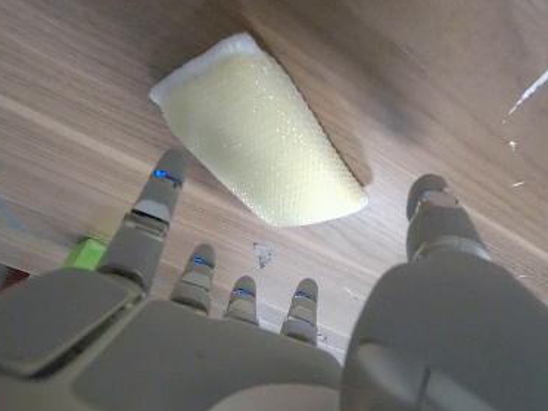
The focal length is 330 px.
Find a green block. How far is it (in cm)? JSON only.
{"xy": [86, 251], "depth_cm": 36.7}
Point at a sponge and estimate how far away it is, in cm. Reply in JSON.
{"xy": [261, 133], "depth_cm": 15.3}
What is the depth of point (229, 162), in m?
0.174
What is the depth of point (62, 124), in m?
0.212
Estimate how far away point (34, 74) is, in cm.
18.2
